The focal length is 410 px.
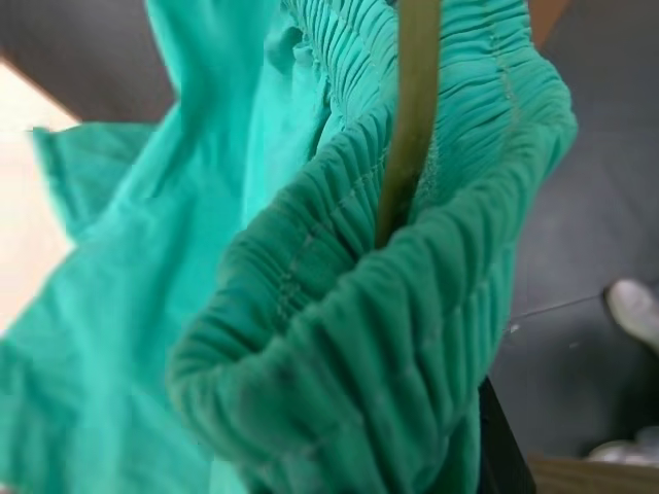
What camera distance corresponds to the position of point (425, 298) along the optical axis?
0.059 meters

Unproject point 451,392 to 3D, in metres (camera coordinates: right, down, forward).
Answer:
(0.020, 0.022, 0.062)

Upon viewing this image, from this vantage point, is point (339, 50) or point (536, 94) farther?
point (339, 50)

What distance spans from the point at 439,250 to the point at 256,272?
0.096 ft

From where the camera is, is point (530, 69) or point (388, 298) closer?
point (388, 298)

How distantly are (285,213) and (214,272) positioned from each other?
14.3cm

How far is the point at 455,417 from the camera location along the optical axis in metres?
0.061

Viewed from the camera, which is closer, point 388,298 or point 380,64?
point 388,298

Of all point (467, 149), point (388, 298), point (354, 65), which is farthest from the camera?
point (354, 65)

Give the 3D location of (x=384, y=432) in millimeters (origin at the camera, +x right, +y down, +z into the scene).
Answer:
(9, 27, 59)

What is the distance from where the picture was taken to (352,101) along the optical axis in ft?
0.351

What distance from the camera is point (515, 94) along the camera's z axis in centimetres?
8.3

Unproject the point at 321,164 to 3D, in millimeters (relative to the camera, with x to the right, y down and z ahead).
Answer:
(0, -15, 73)

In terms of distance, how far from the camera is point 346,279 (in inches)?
2.38

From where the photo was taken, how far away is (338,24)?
0.381 ft

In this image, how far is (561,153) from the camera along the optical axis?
0.075 metres

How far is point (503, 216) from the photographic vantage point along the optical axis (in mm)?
63

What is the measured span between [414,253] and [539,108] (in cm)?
4.6

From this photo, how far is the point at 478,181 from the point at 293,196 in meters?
0.031

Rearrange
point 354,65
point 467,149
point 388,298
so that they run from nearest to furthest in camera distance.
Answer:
1. point 388,298
2. point 467,149
3. point 354,65

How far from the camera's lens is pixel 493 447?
0.228 ft

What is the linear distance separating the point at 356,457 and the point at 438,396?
0.015 m
